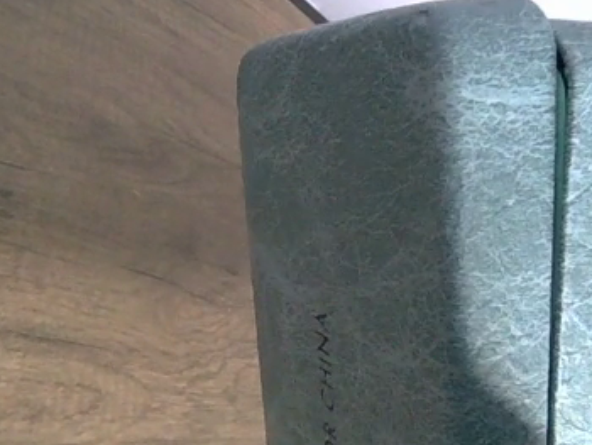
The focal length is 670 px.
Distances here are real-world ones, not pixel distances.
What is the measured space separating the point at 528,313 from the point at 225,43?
415mm

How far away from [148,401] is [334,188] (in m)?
0.28

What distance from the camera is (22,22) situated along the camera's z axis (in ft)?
1.05

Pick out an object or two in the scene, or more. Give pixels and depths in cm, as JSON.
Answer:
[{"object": "case", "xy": [427, 329], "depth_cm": 8.9}]

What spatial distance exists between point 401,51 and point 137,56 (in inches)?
13.04

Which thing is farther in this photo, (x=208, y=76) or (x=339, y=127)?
(x=208, y=76)

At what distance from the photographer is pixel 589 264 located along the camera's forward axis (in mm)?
90

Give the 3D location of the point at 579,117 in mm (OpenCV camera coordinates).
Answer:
(36, -13, 86)

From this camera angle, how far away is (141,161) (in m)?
0.38

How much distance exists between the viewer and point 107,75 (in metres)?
0.36

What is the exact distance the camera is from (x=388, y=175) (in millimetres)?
89

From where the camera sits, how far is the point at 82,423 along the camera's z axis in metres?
0.30

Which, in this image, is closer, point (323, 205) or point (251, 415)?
point (323, 205)

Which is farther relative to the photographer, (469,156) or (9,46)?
(9,46)

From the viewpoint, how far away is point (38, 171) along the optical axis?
1.022ft

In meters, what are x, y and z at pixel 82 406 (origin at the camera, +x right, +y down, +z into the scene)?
(-0.102, 0.088, 0.306)

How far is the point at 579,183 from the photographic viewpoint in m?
0.09

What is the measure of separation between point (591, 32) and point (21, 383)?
0.27 metres
